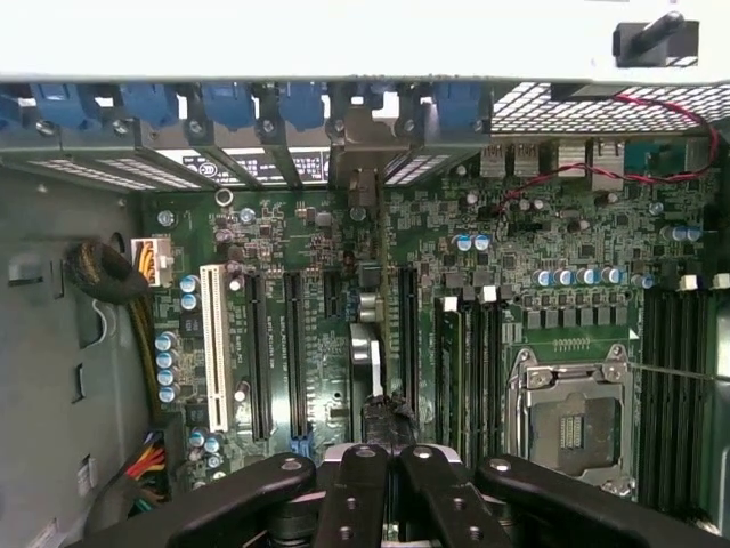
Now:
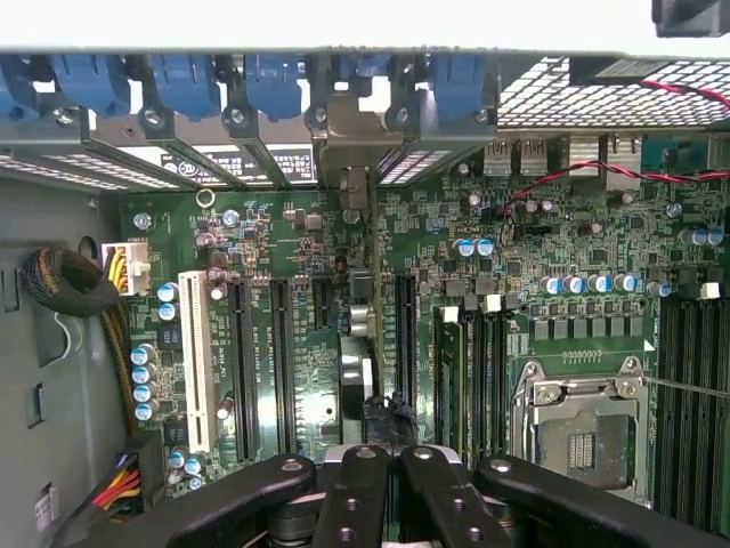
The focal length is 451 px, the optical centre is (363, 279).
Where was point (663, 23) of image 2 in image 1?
[621, 56]
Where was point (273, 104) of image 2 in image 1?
[301, 117]
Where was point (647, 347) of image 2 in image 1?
[631, 335]
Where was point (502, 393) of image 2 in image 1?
[498, 377]
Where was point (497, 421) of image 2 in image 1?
[493, 404]
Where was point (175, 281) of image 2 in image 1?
[195, 274]
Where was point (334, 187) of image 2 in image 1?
[343, 187]
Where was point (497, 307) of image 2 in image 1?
[493, 298]
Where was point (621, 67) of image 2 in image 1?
[591, 89]
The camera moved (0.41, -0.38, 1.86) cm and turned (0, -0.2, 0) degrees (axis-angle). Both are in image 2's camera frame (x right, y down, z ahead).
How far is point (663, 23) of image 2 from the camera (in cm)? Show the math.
Same point in image 1: (621, 56)
Lens distortion: small
Corrected for the turn = (621, 56) rotated by (0, 0.2, 0) degrees = (623, 56)
Shift in x = 623 - 663 = -40 px
Pixels from centre = 623 - 363 = 260 px
Depth = (focal length · move right - pixels from centre · move ahead) / shift = (451 · 0.41 - 260 · 1.86) / (-40) = (184.91 - 483.6) / (-40) = -298.69 / (-40) = 7.5 cm
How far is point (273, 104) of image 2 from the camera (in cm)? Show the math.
Same point in image 1: (301, 117)
Lens distortion: small
Corrected for the turn = (301, 117) rotated by (0, 0.2, 0) degrees = (303, 117)
Shift in x = 303 - 273 = 30 px
Pixels from centre = 303 - 363 = -60 px
Depth = (focal length · move right - pixels from centre · move ahead) / shift = (451 · 0.41 - (-60) · 1.86) / 30 = (184.91 - (-111.6)) / 30 = 296.51 / 30 = 9.9 cm
